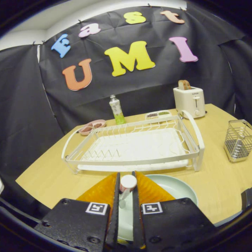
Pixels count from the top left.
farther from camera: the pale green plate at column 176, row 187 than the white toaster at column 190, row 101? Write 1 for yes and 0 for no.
0

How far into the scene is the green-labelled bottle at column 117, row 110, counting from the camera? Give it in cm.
Maybe 64.2 cm.

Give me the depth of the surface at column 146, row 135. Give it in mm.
Estimated at 473 mm.

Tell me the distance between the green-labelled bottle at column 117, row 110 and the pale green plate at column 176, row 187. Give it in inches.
Estimated: 21.3 in.

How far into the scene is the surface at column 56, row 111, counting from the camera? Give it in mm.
About 976 mm from the camera.

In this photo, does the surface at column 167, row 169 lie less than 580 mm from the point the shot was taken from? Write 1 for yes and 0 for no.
1

